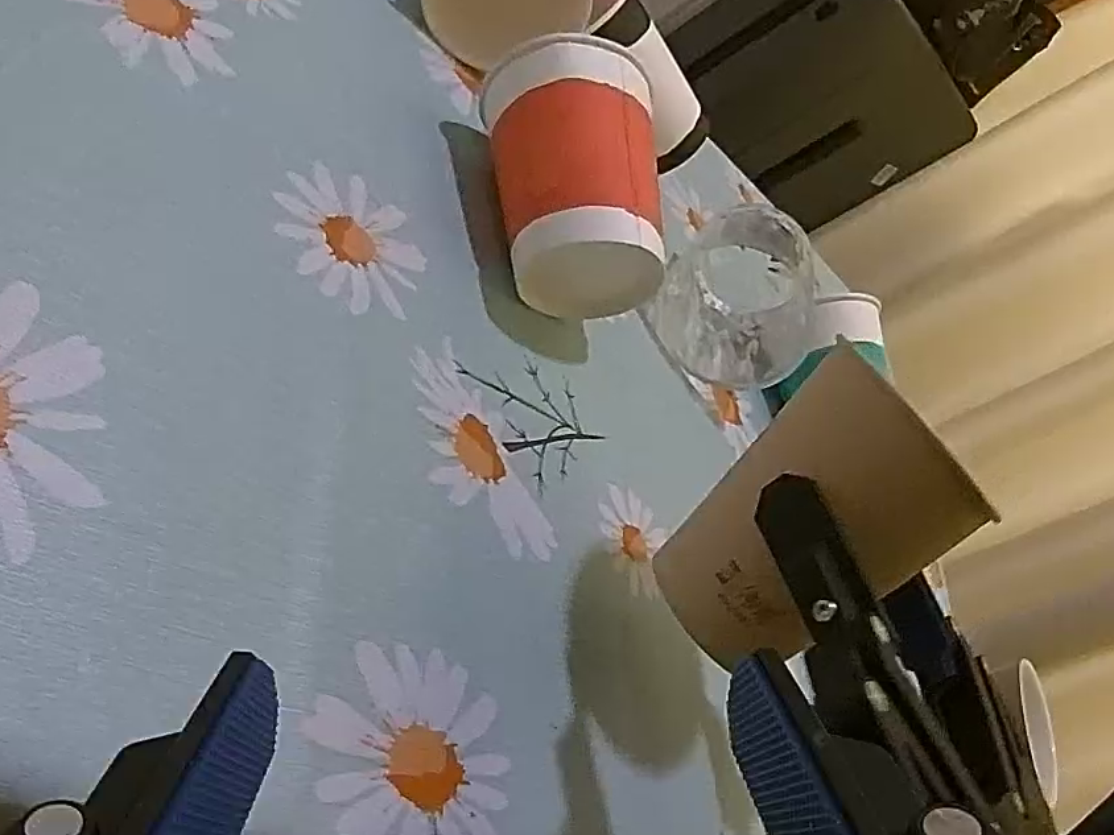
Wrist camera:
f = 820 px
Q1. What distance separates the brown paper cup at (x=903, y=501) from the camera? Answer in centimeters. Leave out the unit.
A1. 18.5

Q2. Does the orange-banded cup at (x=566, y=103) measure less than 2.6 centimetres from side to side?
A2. Nope.

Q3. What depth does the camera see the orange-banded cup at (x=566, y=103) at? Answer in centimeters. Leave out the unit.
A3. 27.5

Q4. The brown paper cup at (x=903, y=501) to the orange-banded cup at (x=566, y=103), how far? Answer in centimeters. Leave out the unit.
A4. 18.2

